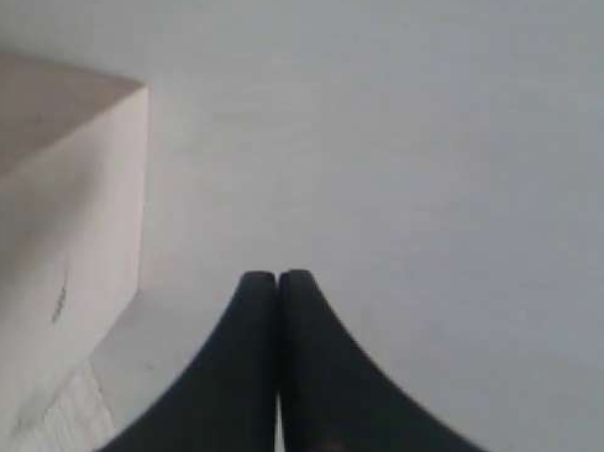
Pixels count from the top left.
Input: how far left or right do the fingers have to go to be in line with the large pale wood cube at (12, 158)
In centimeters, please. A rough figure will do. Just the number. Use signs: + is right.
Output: -6
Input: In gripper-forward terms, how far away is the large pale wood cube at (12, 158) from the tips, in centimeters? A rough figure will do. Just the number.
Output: 2
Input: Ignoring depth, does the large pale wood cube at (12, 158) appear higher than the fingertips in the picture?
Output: yes
